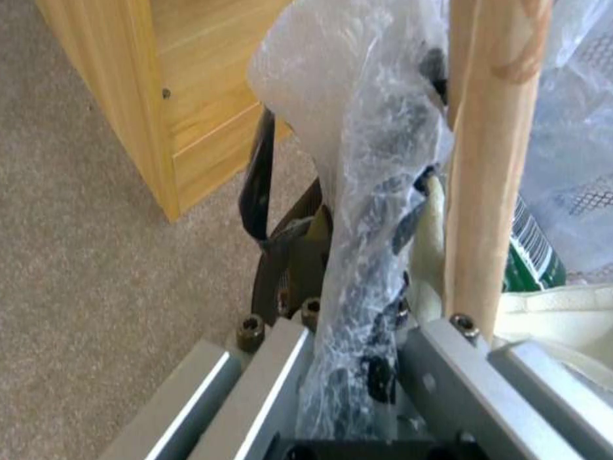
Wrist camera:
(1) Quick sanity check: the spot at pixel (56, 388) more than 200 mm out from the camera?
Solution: yes
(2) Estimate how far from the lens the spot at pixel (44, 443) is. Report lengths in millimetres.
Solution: Roughly 285 mm from the viewpoint.
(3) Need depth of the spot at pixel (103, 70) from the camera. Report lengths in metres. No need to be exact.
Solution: The spot at pixel (103, 70) sits about 0.37 m away.
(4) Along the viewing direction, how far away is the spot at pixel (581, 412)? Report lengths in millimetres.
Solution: The depth is 66 mm.
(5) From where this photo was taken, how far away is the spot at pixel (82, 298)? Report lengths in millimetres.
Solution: I'd say 343 mm.
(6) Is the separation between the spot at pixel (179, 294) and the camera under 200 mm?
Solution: no
